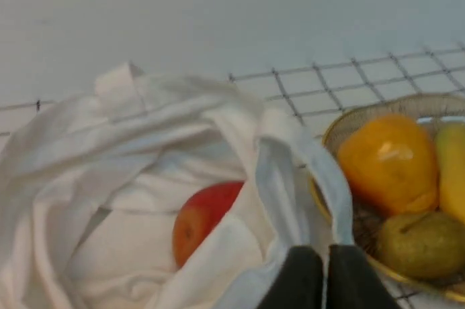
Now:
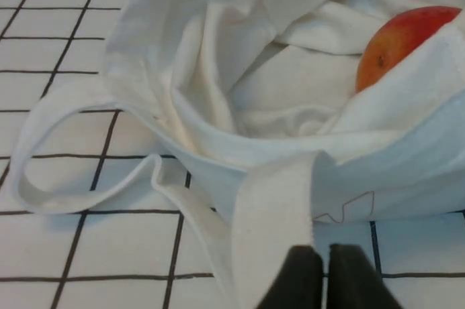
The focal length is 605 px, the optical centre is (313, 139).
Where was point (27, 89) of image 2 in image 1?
out of view
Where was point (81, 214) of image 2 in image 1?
out of view
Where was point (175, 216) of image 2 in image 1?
out of view
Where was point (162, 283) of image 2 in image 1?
out of view
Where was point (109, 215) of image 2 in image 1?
out of view
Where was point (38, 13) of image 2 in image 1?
out of view
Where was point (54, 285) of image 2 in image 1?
out of view
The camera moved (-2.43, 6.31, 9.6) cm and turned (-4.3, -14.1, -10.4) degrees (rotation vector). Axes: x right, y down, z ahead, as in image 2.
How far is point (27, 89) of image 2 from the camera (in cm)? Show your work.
Same point in image 1: out of view, so can't triangulate
Depth by eye: about 36.1 cm
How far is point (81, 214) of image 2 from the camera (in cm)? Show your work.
Same point in image 1: out of view, so can't triangulate
Depth by eye: about 29.2 cm
